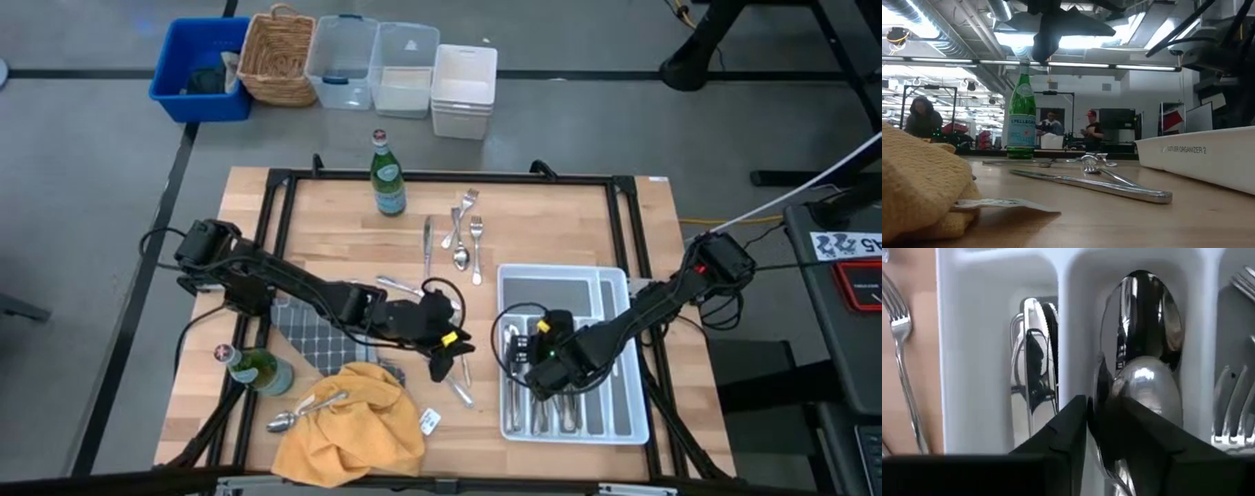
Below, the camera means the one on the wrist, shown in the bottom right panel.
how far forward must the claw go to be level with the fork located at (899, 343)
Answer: 0.084 m.
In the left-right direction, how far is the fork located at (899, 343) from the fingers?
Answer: My estimate is 0.158 m left.
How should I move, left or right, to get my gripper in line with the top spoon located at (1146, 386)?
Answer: Easy: right.
